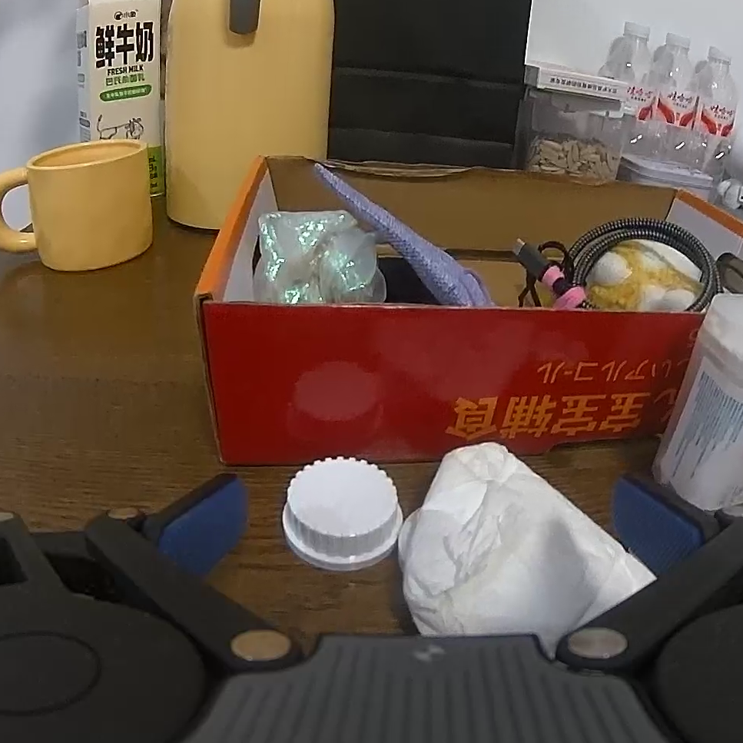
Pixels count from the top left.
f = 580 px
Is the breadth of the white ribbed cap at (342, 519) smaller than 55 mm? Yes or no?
yes
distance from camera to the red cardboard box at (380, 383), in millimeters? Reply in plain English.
196 mm or so.
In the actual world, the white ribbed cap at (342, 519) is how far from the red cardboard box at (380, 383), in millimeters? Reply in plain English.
That's roughly 48 mm.
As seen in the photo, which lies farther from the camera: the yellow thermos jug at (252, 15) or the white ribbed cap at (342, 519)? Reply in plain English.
The yellow thermos jug is farther.
